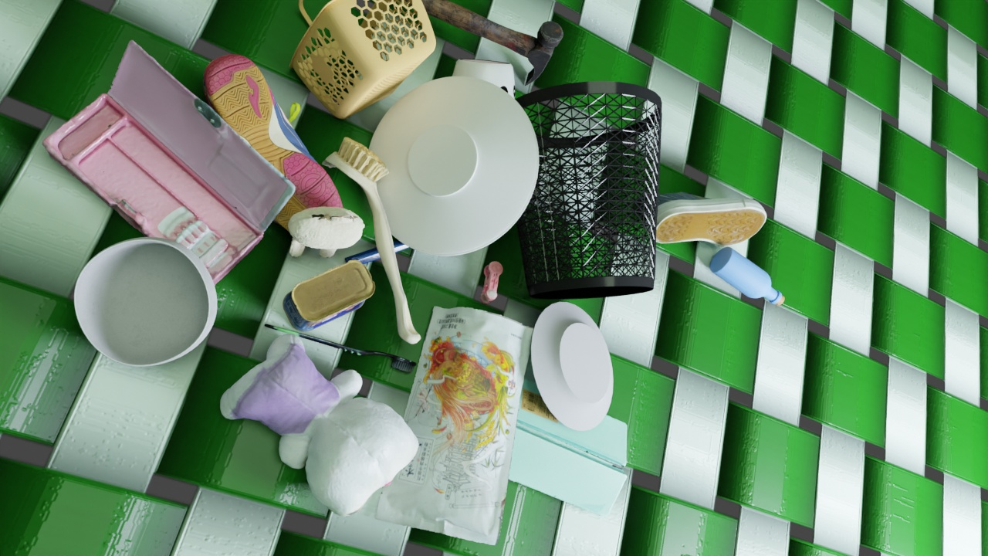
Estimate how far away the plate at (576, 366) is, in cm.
93.9
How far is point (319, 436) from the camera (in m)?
0.75
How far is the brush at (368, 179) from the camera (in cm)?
86.7
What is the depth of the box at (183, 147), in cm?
79.0
